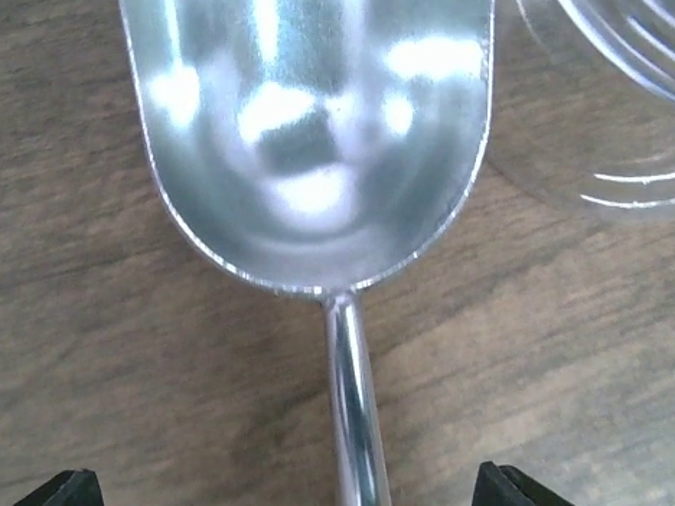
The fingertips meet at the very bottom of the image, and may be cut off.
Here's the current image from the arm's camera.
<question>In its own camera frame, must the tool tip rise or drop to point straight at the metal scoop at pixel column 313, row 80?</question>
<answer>Up</answer>
